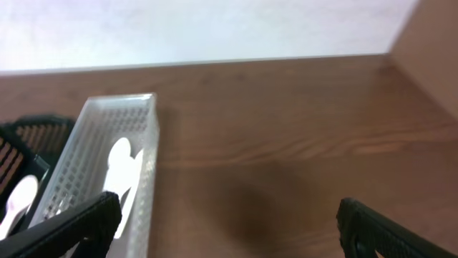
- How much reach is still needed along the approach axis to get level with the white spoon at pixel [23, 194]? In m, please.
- 0.210 m forward.
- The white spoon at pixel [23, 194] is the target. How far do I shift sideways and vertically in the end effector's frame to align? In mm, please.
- Move 320 mm left and 173 mm down.
